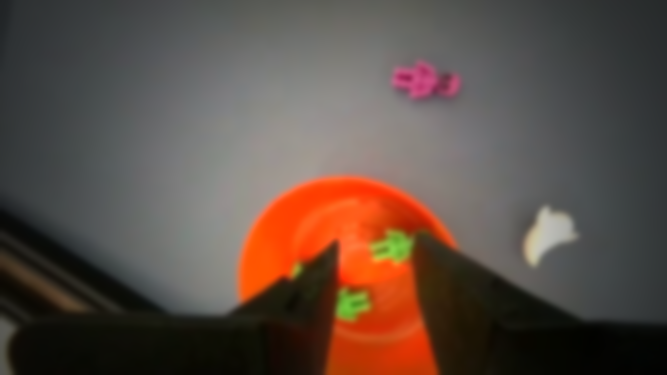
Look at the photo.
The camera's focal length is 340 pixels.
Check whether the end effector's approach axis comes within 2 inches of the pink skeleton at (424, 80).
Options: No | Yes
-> No
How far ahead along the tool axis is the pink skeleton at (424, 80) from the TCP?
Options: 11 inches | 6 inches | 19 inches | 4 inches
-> 4 inches
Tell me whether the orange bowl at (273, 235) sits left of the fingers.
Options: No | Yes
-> Yes
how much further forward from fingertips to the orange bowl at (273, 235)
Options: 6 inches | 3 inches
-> 3 inches
